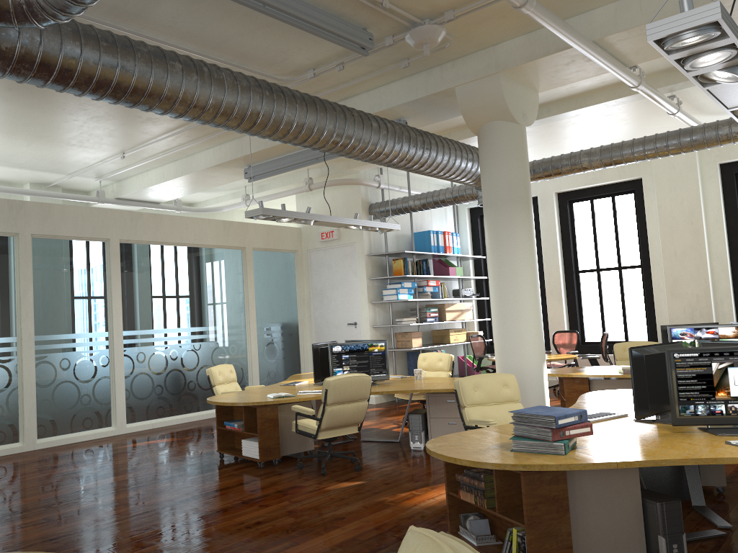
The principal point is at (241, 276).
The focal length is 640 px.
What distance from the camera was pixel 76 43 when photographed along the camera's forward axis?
4375 millimetres

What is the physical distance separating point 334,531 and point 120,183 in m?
8.77

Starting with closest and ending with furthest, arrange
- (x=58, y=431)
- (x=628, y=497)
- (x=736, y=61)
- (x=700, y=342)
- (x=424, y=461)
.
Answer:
(x=736, y=61), (x=628, y=497), (x=700, y=342), (x=424, y=461), (x=58, y=431)

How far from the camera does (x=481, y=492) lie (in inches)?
157

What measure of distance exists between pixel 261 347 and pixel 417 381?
14.4 ft

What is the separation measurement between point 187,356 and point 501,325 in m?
5.48

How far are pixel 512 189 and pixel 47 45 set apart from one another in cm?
513

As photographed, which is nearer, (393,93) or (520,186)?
(520,186)

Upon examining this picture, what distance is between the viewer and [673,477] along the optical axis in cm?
518

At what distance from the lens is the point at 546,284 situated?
13.1 meters

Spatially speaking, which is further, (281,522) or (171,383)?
(171,383)

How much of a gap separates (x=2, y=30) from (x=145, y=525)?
3.83 metres

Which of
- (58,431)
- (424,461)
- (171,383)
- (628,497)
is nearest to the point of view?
(628,497)

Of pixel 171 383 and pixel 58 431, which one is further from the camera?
pixel 171 383

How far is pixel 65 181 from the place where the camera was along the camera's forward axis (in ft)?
39.5

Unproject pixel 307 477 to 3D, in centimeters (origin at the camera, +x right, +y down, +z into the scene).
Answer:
(68, 206, 655)

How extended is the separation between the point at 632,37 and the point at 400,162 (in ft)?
8.11

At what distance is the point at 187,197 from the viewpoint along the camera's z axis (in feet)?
46.3

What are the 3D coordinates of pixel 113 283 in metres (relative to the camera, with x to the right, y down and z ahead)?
(-1.99, 0.11, 9.97)

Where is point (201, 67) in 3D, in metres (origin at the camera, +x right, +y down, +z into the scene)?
(-0.32, -1.70, 5.18)

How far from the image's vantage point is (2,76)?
14.0ft

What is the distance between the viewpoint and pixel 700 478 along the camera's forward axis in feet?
16.8

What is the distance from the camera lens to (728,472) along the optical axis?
232 inches
